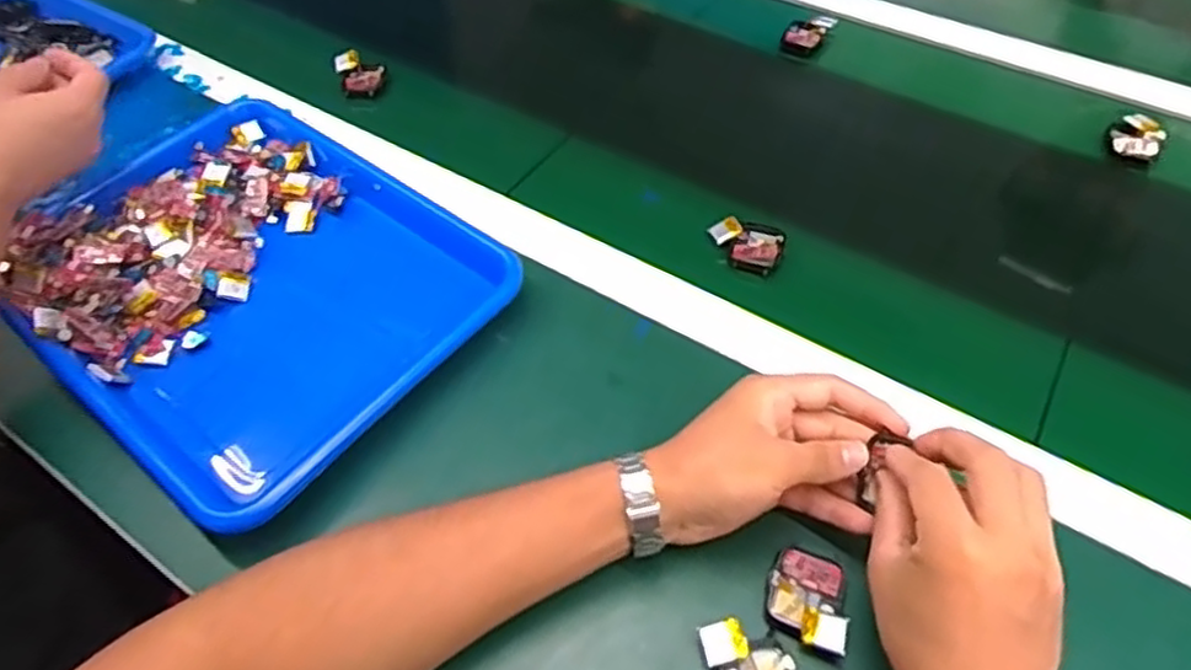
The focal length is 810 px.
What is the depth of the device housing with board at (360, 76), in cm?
76.2
